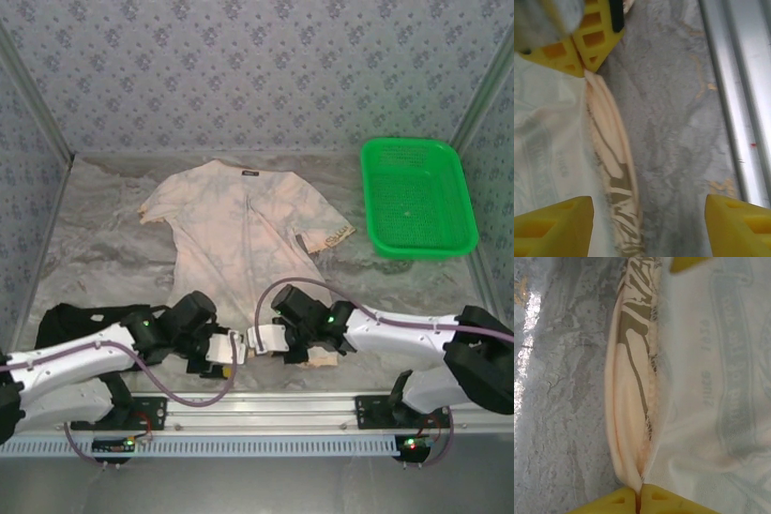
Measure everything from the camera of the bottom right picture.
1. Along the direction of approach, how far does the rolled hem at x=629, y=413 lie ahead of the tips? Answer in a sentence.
Depth-wise, along the approach, the rolled hem at x=629, y=413 lies in front of the fingers by 2 cm.
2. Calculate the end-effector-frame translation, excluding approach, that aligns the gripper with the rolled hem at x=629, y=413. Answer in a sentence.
In the plane normal to the approach direction, the tool must move to align with the rolled hem at x=629, y=413 by 0 cm left and 3 cm up.
